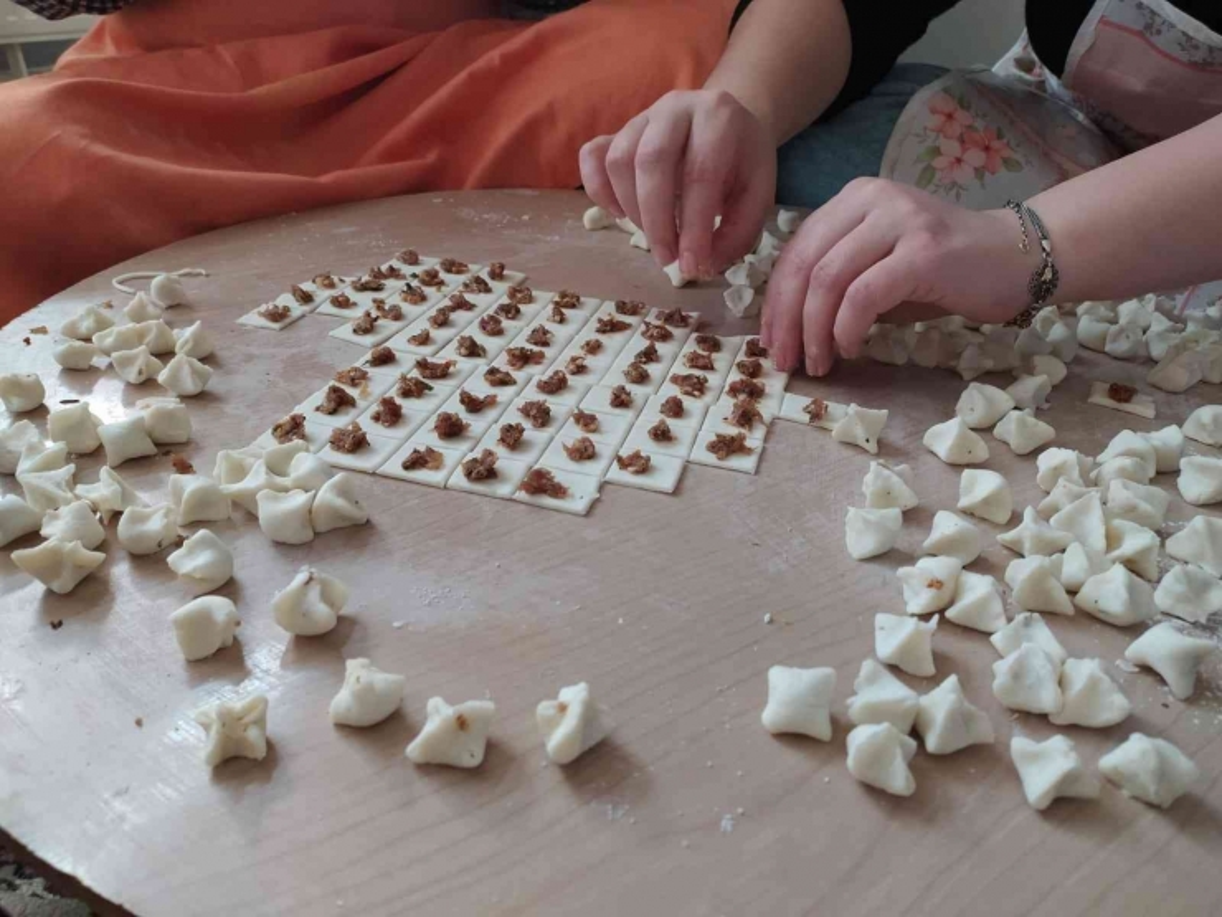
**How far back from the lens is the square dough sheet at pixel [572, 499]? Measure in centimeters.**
Roughly 56.6 cm from the viewpoint.

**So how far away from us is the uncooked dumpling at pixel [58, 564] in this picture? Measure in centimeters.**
Around 50.6 cm.

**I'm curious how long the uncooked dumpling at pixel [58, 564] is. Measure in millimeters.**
I'd say 34 mm.

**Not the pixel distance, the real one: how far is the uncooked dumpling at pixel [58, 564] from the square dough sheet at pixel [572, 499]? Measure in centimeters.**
That's roughly 20.7 cm.

